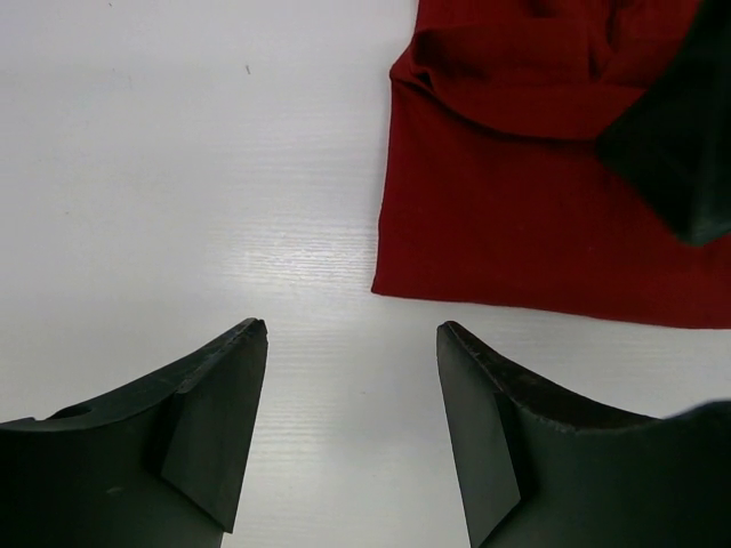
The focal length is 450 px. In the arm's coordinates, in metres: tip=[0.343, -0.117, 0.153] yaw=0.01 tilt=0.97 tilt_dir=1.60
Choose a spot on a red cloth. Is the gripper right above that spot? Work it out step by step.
Red cloth: pixel (504, 211)
Going straight down, the gripper lands at: (368, 323)
Offset right in the image ≈ 0.085 m
Offset up in the image ≈ 0.068 m
Image right, in the arm's axes = (cos(yaw), sin(yaw)) = (cos(0.01), sin(0.01)) = (1.000, 0.010)
Image up, in the arm's axes = (-sin(yaw), cos(yaw)) = (-0.010, 1.000)
Move = offset right × image right + offset up × image up = 0.085 × (1.000, 0.010) + 0.068 × (-0.010, 1.000) = (0.084, 0.069) m
Target = tip + move = (0.343, -0.117) + (0.084, 0.069) = (0.427, -0.048) m
Length of the move = √(0.084² + 0.069²) = 0.109 m
Lined up (within 0.02 m)? 0.109 ≥ 0.02, so no
